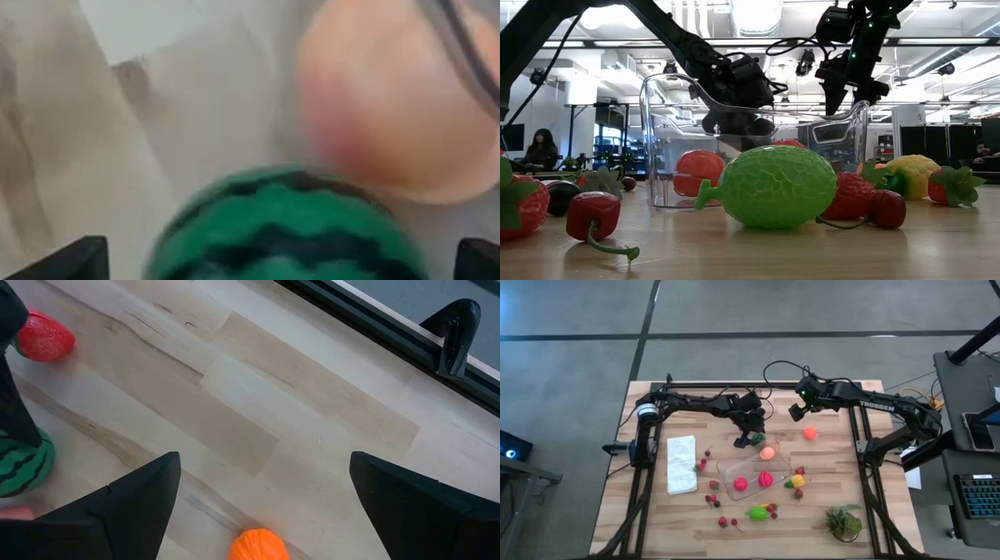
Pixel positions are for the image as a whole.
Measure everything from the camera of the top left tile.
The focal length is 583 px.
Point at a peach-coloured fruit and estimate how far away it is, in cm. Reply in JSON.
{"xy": [407, 83], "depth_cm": 12.8}
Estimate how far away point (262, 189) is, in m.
0.108
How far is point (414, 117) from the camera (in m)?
0.129
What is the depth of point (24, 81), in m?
0.174
